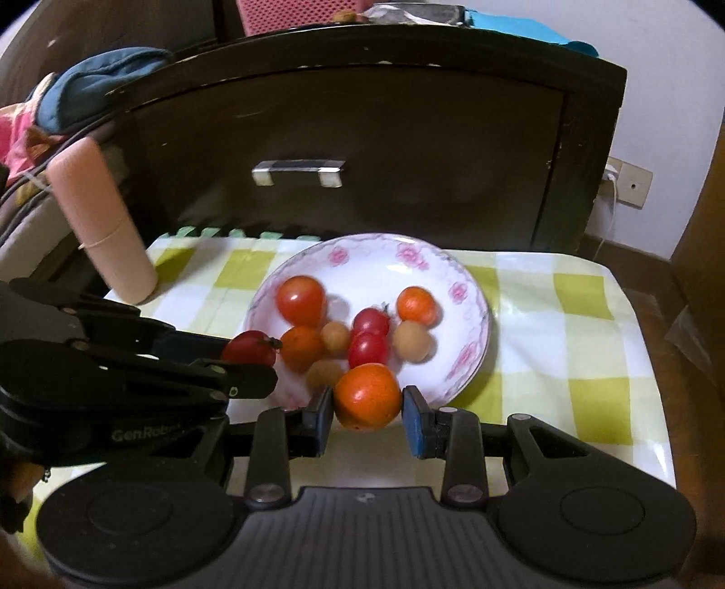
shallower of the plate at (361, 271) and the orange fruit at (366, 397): orange fruit
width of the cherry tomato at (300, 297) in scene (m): 0.039
